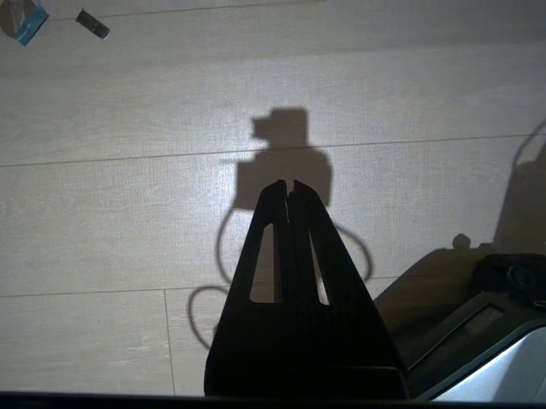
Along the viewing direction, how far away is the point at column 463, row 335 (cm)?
approximately 35.3cm
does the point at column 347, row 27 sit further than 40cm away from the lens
yep
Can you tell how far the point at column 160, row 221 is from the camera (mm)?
approximately 535mm
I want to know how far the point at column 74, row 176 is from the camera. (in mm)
approximately 525mm
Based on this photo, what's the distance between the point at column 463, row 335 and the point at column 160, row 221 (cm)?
approximately 40.2cm
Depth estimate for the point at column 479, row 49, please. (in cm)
approximately 52.0cm
